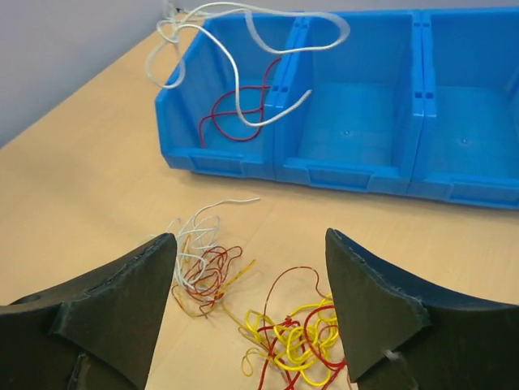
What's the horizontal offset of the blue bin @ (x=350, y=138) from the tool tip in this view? right by 13.4 cm
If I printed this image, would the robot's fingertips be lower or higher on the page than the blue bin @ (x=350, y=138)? lower
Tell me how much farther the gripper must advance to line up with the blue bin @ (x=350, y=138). 27.4 cm
